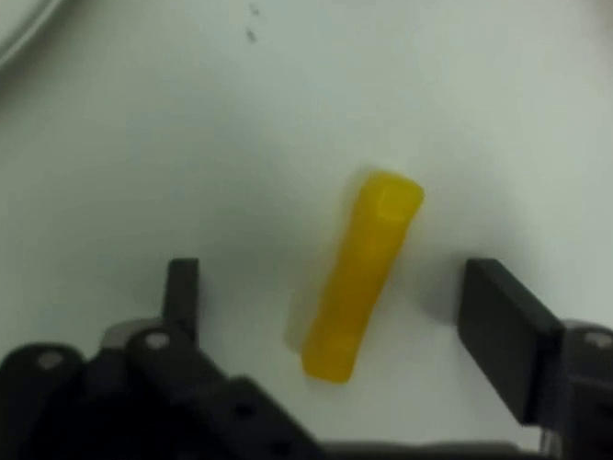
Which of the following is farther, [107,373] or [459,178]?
[459,178]

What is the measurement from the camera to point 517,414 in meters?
0.15

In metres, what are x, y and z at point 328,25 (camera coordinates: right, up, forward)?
(0.005, 0.046, 0.154)

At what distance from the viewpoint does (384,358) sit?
181mm

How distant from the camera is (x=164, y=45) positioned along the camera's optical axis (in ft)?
0.49

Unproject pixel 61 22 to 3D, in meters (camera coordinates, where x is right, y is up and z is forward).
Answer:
(-0.056, 0.047, 0.146)

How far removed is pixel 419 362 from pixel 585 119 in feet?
0.23

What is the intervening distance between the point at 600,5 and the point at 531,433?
0.357 ft

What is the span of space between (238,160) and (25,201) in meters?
0.05

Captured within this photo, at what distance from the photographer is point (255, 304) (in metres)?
0.17

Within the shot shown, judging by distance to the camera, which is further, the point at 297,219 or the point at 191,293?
the point at 297,219

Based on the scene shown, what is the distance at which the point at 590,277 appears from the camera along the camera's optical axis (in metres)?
0.18

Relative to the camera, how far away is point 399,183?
15.9cm

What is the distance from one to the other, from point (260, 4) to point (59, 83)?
5.0cm

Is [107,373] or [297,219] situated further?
[297,219]

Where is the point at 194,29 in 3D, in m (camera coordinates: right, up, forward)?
(-0.026, 0.046, 0.151)

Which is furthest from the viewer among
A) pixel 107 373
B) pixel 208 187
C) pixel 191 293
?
pixel 208 187

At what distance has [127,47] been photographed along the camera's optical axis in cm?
15.0

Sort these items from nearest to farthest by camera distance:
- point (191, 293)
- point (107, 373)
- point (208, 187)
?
1. point (107, 373)
2. point (191, 293)
3. point (208, 187)

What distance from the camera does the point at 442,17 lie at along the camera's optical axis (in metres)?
0.16

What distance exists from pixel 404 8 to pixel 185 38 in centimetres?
5.0

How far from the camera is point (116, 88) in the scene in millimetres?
152

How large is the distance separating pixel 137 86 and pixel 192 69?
0.01 m
